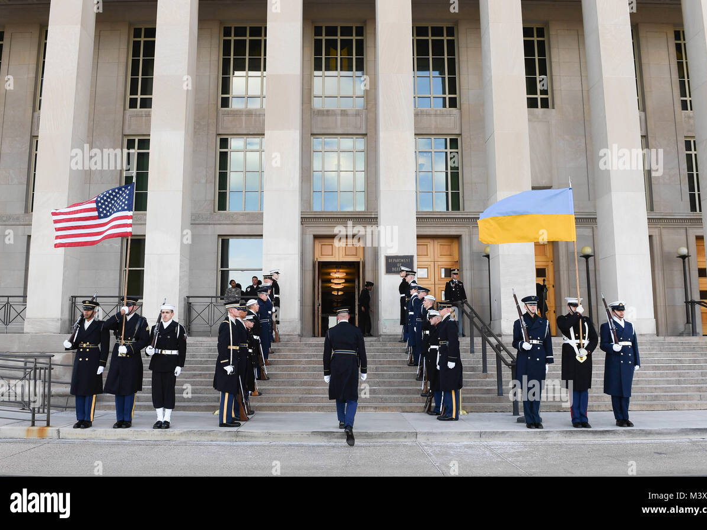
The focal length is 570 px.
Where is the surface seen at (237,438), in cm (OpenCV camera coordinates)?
(-195, 292, 970)

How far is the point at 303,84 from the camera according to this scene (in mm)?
22940

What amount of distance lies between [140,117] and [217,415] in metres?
15.1

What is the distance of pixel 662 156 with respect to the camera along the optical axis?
22.7 metres

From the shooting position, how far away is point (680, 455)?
27.2 ft

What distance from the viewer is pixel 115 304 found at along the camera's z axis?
20928 millimetres

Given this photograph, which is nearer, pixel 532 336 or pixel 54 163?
pixel 532 336

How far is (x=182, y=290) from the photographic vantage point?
1718cm

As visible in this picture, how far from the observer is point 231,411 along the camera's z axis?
10.4 meters

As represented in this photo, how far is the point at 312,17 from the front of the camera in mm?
23323

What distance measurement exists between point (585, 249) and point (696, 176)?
666 cm

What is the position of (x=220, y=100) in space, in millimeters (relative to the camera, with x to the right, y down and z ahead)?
(-5288, -6573, 23059)

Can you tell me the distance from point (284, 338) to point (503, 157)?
27.9 ft

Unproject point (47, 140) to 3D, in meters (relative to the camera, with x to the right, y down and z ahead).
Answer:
(-9.29, -3.78, 17.68)

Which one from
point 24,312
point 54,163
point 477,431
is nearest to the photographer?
point 477,431

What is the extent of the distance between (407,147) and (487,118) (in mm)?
2835

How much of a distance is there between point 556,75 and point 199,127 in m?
14.5

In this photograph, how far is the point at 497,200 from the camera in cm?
1711

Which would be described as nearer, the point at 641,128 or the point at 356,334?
the point at 356,334

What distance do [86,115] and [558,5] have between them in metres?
18.4

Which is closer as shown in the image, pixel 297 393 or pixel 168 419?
pixel 168 419

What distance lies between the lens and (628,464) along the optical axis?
7.54 meters
